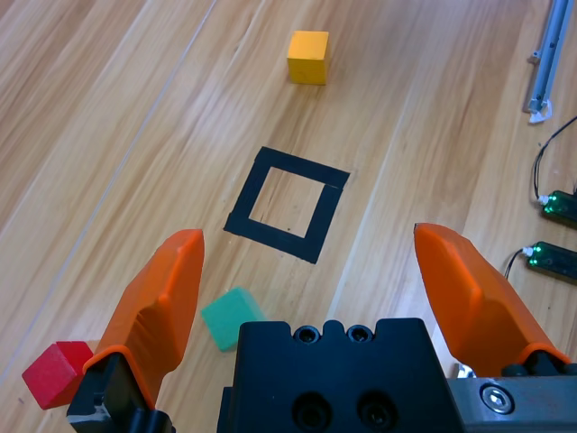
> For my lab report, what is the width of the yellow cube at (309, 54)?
4.4 cm
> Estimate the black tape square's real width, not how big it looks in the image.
10.1 cm
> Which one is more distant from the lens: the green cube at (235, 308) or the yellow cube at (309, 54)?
the yellow cube
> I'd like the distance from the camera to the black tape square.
35.0 cm
